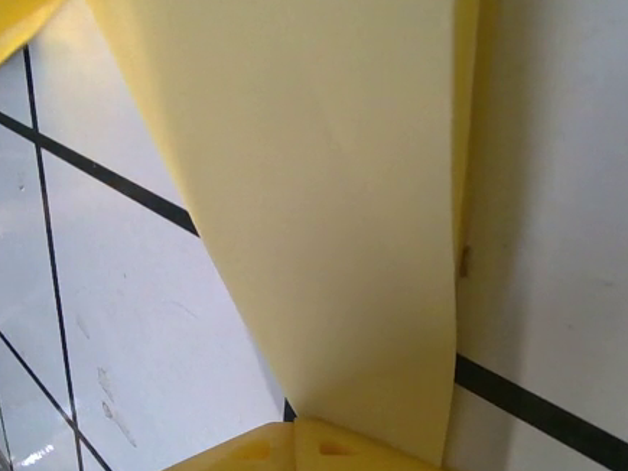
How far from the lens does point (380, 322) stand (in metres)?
0.073

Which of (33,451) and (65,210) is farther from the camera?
(33,451)

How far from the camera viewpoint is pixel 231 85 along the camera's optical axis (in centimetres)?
8.1

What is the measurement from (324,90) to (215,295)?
0.049m

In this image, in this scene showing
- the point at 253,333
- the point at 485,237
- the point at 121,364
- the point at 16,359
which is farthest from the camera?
the point at 16,359

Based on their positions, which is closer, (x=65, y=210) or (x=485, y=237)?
(x=485, y=237)

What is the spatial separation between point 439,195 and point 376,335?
22 millimetres

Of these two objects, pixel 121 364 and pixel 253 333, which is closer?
pixel 253 333

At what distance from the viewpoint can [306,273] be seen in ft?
0.264

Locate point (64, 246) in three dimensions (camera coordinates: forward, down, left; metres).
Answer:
(0.152, 0.003, 0.068)

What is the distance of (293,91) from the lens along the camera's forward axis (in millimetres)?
72

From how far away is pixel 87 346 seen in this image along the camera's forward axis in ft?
0.520

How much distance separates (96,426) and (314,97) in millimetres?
143

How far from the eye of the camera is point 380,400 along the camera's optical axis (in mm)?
77

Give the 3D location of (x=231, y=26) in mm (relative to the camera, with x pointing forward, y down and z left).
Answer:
(77, -28, 11)

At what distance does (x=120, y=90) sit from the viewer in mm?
109

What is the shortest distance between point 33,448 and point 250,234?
0.212 metres

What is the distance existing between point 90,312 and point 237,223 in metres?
0.081

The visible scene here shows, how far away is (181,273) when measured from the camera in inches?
4.35

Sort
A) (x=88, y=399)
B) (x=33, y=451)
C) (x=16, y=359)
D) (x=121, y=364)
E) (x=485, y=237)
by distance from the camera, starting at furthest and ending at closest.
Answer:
(x=33, y=451)
(x=16, y=359)
(x=88, y=399)
(x=121, y=364)
(x=485, y=237)

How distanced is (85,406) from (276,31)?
14.5 centimetres

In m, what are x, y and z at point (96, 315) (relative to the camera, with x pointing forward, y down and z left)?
(0.148, 0.021, 0.058)

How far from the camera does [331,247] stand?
0.076 metres
